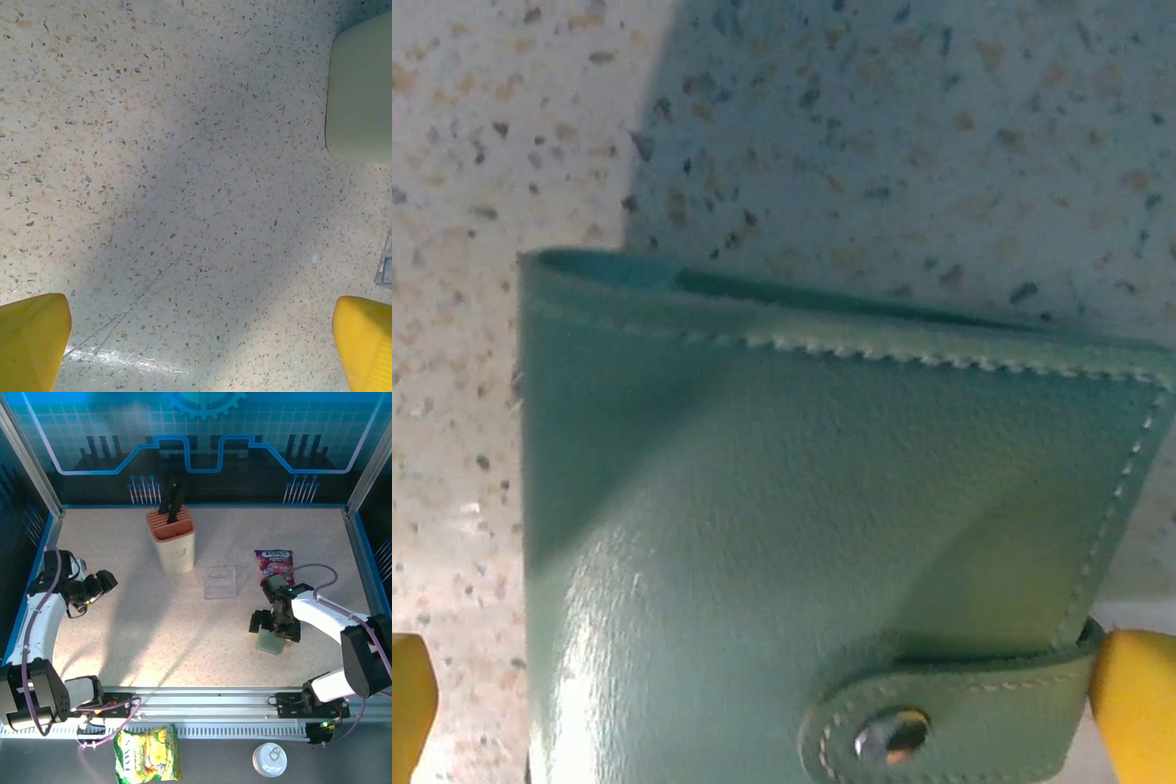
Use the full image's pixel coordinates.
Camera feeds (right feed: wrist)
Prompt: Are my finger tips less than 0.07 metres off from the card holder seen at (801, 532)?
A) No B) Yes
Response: B) Yes

